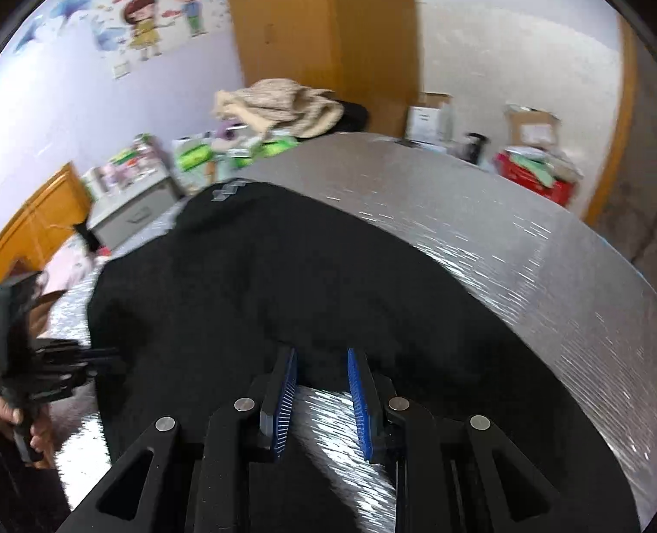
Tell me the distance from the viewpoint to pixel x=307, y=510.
111 millimeters

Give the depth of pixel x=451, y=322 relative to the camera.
192 millimeters

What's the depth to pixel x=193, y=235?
289 millimeters

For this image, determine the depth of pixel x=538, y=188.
682 millimeters

